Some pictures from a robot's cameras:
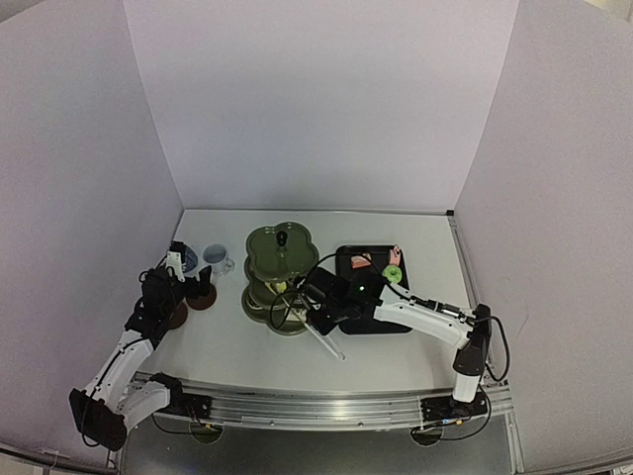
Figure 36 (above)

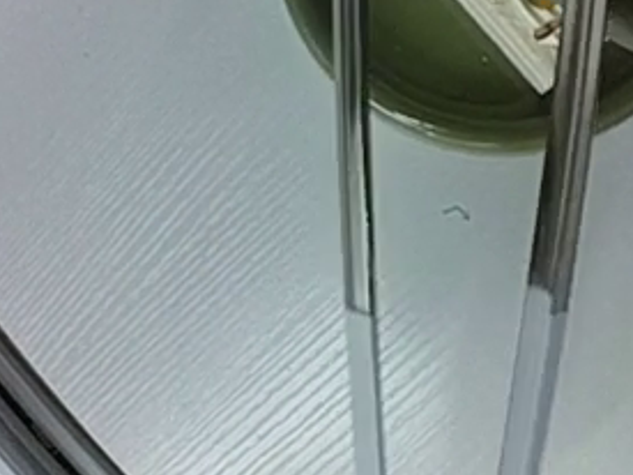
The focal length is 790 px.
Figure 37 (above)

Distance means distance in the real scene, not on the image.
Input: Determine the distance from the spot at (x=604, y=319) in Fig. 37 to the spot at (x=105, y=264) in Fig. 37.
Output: 19.2 centimetres
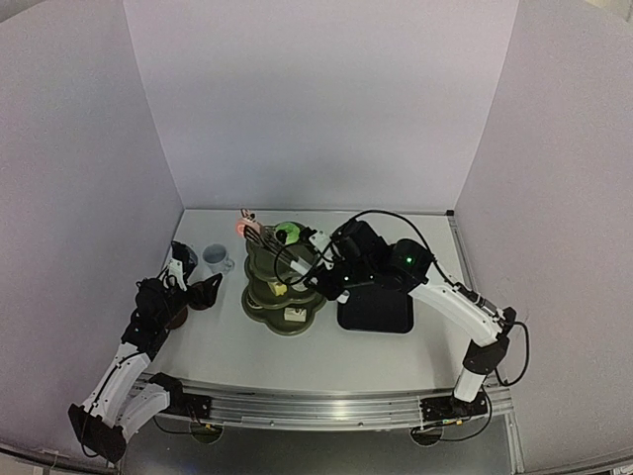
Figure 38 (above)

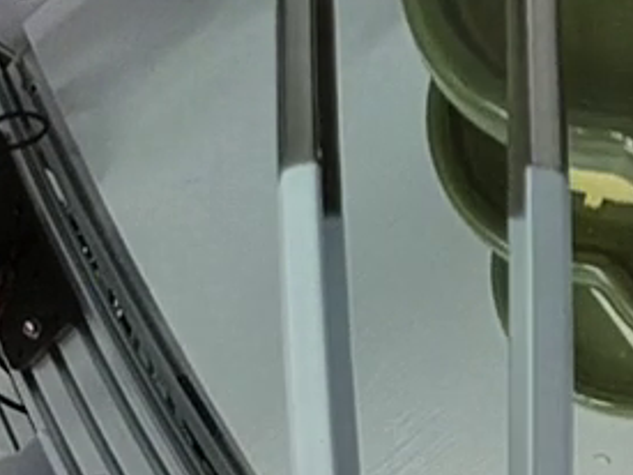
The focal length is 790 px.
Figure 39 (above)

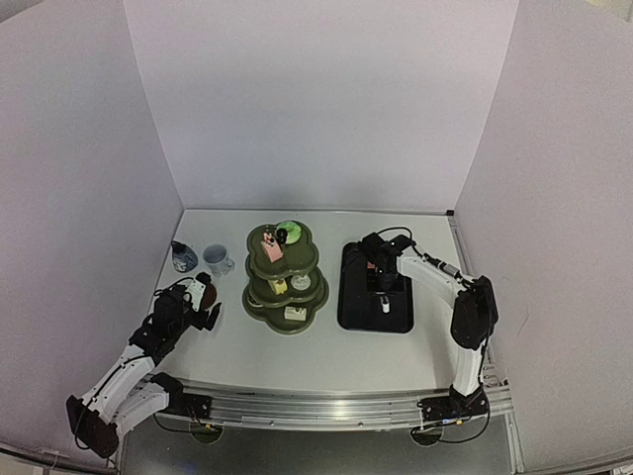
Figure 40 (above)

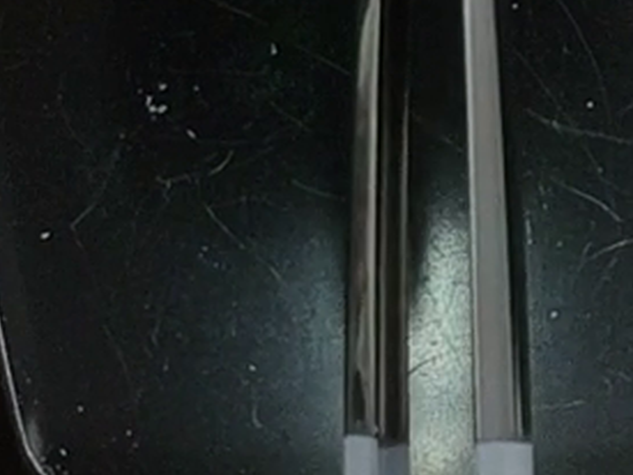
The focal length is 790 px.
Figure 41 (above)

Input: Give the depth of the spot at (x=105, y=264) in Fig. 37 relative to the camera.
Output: 30.7 centimetres
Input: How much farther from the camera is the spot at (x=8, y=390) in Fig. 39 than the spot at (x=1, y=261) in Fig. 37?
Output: 23.2 centimetres
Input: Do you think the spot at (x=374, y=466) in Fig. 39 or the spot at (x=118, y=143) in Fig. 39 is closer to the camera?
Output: the spot at (x=374, y=466) in Fig. 39
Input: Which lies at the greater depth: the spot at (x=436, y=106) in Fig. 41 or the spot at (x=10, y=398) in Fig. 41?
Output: the spot at (x=10, y=398) in Fig. 41
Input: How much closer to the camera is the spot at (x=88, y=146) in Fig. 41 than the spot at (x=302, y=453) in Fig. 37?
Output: 11.8 centimetres
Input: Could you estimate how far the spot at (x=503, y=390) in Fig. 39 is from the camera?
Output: 42.3 centimetres
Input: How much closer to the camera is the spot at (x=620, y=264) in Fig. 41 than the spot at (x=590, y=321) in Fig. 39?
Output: 22.8 centimetres
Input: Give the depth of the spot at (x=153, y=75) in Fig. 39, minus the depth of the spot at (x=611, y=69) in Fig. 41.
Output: 41.9 centimetres
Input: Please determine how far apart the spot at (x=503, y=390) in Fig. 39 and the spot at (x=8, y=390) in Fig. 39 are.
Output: 35.3 centimetres
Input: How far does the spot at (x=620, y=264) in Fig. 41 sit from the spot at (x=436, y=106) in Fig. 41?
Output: 5.9 centimetres
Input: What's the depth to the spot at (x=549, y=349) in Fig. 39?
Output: 6.8 centimetres
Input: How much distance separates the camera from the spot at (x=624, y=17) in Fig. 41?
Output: 15.9 centimetres
